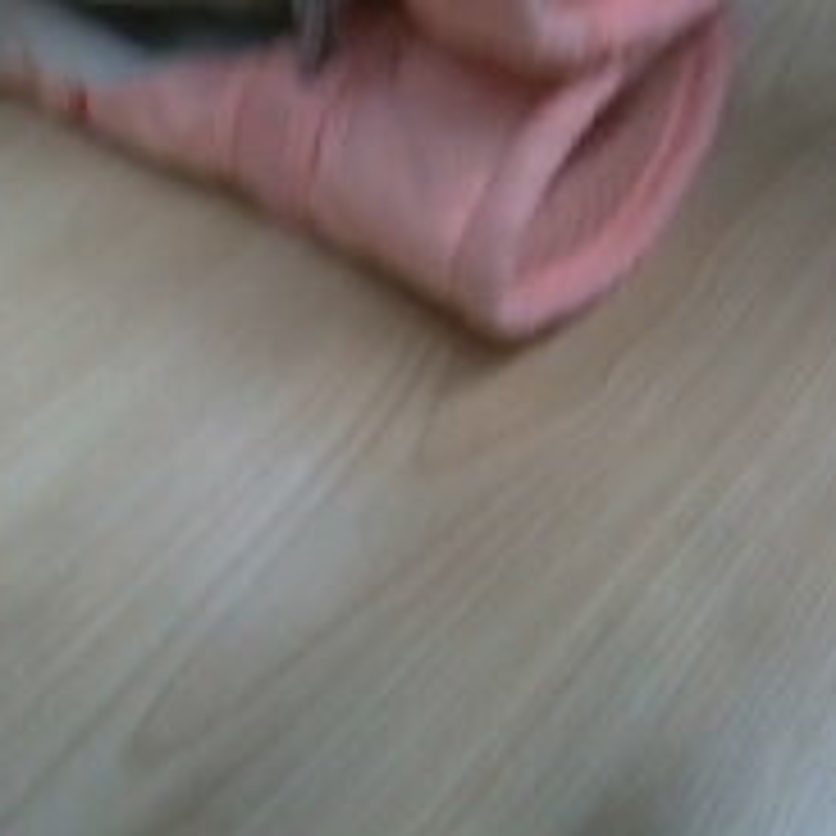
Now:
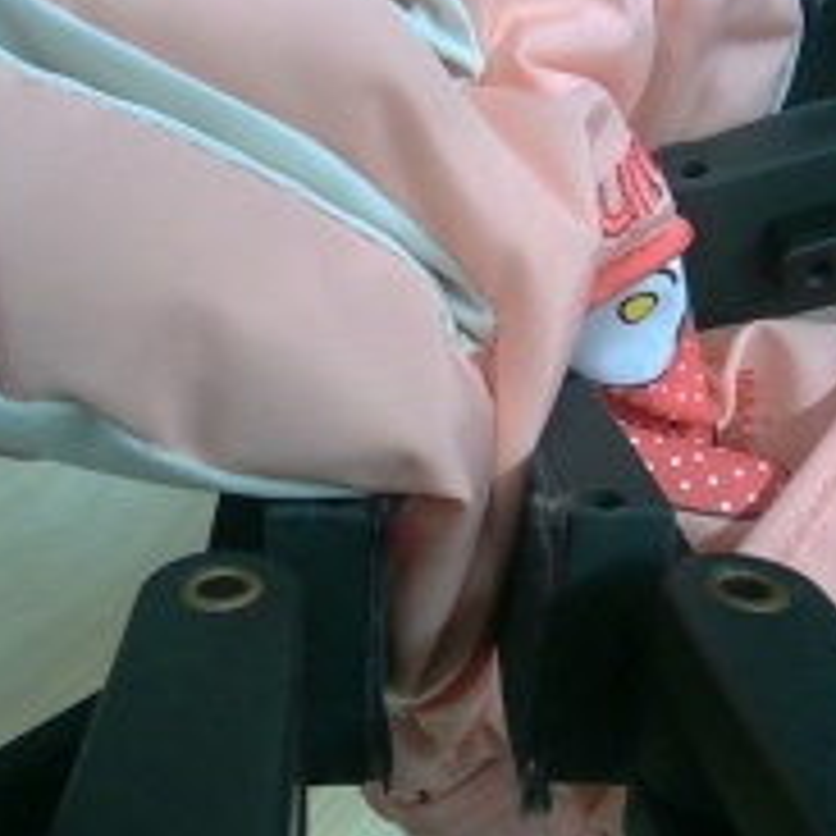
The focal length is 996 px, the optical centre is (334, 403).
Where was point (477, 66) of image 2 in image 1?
out of view
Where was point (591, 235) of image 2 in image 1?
out of view
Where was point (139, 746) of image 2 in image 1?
on the gripper
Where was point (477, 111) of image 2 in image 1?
out of view
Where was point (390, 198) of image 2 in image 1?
out of view
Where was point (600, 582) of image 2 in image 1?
moved
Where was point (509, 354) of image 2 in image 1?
out of view
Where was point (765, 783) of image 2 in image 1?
on the gripper
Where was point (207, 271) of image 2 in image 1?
out of view
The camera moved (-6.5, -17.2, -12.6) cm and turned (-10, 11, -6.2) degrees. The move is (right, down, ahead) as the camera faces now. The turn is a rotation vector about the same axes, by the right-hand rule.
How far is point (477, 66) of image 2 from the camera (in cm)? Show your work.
In image 1: out of view, so can't triangulate
Depth by eye: about 8.5 cm
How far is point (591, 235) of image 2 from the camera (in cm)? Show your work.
In image 1: out of view, so can't triangulate
Depth by eye: about 9.0 cm
